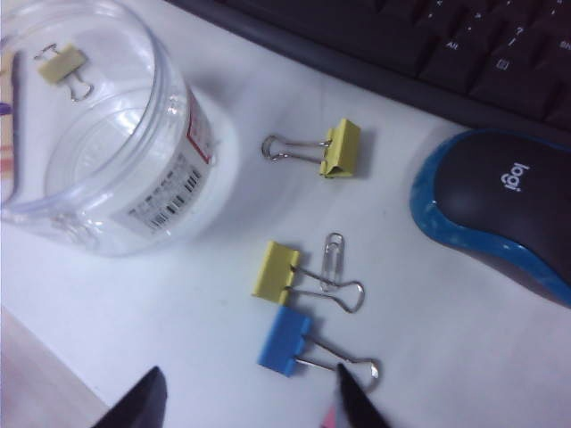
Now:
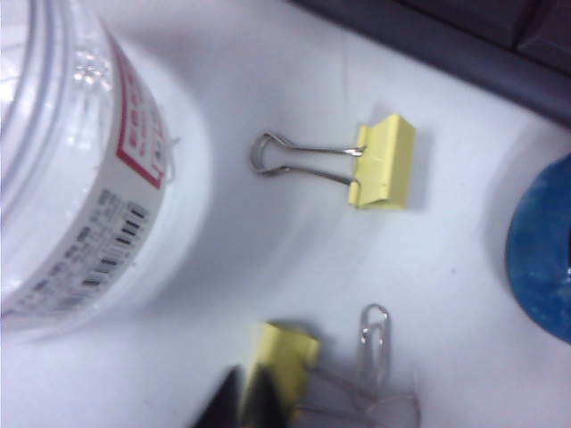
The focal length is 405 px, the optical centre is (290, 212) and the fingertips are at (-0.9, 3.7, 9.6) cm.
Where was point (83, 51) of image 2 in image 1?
[173, 96]
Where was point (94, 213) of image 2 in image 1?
[175, 165]
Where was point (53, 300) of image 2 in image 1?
[152, 212]
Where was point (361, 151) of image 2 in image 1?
[329, 143]
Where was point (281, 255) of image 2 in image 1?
[279, 205]
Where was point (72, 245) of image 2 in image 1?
[164, 179]
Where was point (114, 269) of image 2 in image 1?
[182, 206]
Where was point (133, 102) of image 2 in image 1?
[195, 114]
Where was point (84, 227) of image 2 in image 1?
[170, 171]
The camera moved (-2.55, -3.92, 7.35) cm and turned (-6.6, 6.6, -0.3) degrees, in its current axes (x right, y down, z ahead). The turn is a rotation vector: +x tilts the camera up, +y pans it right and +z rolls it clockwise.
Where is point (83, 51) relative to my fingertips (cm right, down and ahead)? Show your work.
Same point in image 1: (173, 96)
Lens distortion: small
With the camera's turn undone = (173, 96) rotated by (6.6, -6.6, 0.3) degrees = (115, 36)
Shift in x = 115 − 83 = 32 px
Pixels from centre = 115 − 290 = -175 px
Depth = (focal length × move right − pixels from centre × move ahead) ÷ shift = (405 × (-2.55) − (-175) × 7.35) ÷ 32 = (-1032.75 − (-1286.25)) ÷ 32 = 253.5 ÷ 32 = 7.9 cm
Right of the camera = (x − centre x) × depth ÷ focal length = (83 − 290) × 7.9 ÷ 405 = -4.0 cm
Down from the camera = (y − centre y) × depth ÷ focal length = (51 − 212) × 7.9 ÷ 405 = -3.1 cm
From the fingertips = (right, down, depth) − fingertips = (-4.0, -3.1, 7.9) − (-0.9, 3.7, 9.6) = (-3.1, -6.8, -1.7) cm
Would the fingertips close on that exact spot? no
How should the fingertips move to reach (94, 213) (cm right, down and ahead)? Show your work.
Same point in image 1: (175, 165)
Lens distortion: small
With the camera's turn undone = (175, 165) rotated by (6.6, -6.6, 0.3) degrees = (120, 113)
Shift in y = 113 − 213 = -100 px
Pixels from centre = 113 − 212 = -99 px
Depth = (focal length × move down − pixels from centre × move ahead) ÷ shift = (405 × (-3.92) − (-99) × 7.35) ÷ (-100) = (-1587.6 − (-727.65)) ÷ (-100) = -859.95 ÷ (-100) = 8.6 cm
Right of the camera = (x − centre x) × depth ÷ focal length = (94 − 290) × 8.6 ÷ 405 = -4.2 cm
Down from the camera = (y − centre y) × depth ÷ focal length = (213 − 212) × 8.6 ÷ 405 = 0.0 cm
From the fingertips = (right, down, depth) − fingertips = (-4.2, 0.0, 8.6) − (-0.9, 3.7, 9.6) = (-3.3, -3.7, -1.0) cm
Would the fingertips close on that exact spot? no
